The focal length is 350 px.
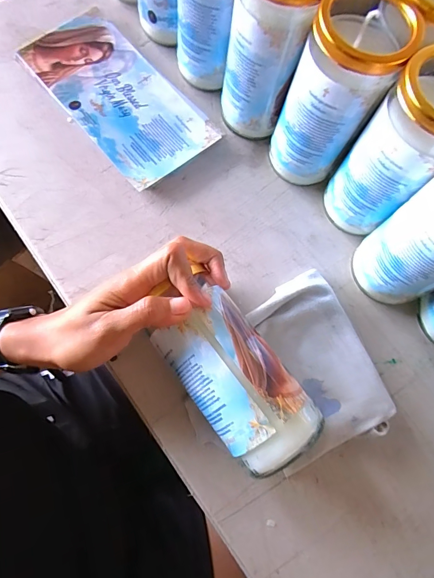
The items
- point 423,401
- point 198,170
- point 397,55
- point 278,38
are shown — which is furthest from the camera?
point 198,170

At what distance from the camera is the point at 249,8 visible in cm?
25.1

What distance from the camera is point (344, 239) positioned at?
1.123 ft

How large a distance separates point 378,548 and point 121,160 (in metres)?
0.39

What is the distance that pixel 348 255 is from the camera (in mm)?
337

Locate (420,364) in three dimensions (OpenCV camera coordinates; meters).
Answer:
(0.179, 0.067, 0.313)

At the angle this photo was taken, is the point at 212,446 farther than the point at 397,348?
No

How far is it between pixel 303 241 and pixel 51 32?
34.2cm

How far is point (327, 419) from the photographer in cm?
28.0

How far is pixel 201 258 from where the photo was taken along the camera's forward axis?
0.26m

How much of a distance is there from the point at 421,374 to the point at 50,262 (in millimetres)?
344

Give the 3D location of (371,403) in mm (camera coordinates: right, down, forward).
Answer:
(121, 89, 276)

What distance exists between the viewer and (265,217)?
0.34 metres

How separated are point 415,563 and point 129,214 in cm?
36.9

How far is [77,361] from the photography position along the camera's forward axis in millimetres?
235

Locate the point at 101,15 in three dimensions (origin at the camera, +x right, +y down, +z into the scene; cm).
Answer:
(-12.5, -29.5, 38.1)

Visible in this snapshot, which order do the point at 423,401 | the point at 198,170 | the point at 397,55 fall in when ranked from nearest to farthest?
1. the point at 397,55
2. the point at 423,401
3. the point at 198,170

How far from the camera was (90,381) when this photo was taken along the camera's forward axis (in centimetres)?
43.7

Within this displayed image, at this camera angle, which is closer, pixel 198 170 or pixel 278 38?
pixel 278 38

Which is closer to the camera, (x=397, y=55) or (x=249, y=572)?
(x=397, y=55)

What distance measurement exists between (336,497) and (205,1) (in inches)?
16.12

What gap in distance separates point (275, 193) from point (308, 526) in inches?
11.38

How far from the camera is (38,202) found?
328 mm
